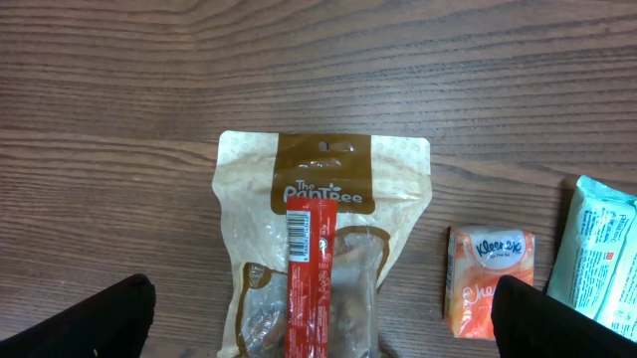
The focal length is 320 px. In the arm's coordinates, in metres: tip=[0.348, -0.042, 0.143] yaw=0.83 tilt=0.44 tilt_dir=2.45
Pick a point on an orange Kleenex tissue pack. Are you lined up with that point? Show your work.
Orange Kleenex tissue pack: pixel (492, 252)
Going straight down, the gripper lands at: (322, 229)
Gap right in the picture ≈ 0.115 m
Gap up in the picture ≈ -0.016 m
Picture right, in the arm's axes = (cos(yaw), sin(yaw)) = (cos(0.83), sin(0.83)) = (0.675, 0.738)
Picture up, in the arm's axes = (-sin(yaw), cos(yaw)) = (-0.738, 0.675)
Move = gap right × picture right + gap up × picture up = 0.115 × (0.675, 0.738) + (-0.016) × (-0.738, 0.675) = (0.089, 0.074) m
New position = tip + move = (0.348, -0.042) + (0.089, 0.074) = (0.437, 0.032) m
Distance to move = √(0.089² + 0.074²) = 0.116 m
Lined up (within 0.02 m)? 0.116 ≥ 0.02, so no
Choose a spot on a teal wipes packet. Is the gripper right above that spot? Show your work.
Teal wipes packet: pixel (593, 278)
Going straight down, the gripper lands at: (322, 229)
Gap right in the picture ≈ 0.184 m
Gap up in the picture ≈ -0.034 m
Picture right, in the arm's axes = (cos(yaw), sin(yaw)) = (cos(0.83), sin(0.83)) = (0.675, 0.738)
Picture up, in the arm's axes = (-sin(yaw), cos(yaw)) = (-0.738, 0.675)
Move = gap right × picture right + gap up × picture up = 0.184 × (0.675, 0.738) + (-0.034) × (-0.738, 0.675) = (0.149, 0.113) m
New position = tip + move = (0.348, -0.042) + (0.149, 0.113) = (0.497, 0.071) m
Distance to move = √(0.149² + 0.113²) = 0.187 m
Lined up (within 0.02 m)? 0.187 ≥ 0.02, so no
